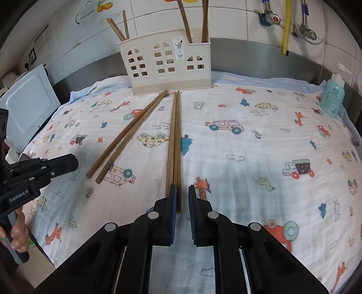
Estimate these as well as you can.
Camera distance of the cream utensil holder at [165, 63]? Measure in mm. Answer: ~242 millimetres.
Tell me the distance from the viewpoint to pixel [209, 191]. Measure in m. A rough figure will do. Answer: ~0.13 metres.
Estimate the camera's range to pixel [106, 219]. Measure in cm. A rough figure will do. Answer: ~12 centimetres.
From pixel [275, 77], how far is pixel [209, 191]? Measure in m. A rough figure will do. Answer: ~0.43 metres.
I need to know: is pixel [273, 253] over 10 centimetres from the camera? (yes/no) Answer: No.
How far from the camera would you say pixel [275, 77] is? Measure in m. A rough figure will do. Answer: ~0.31 metres.
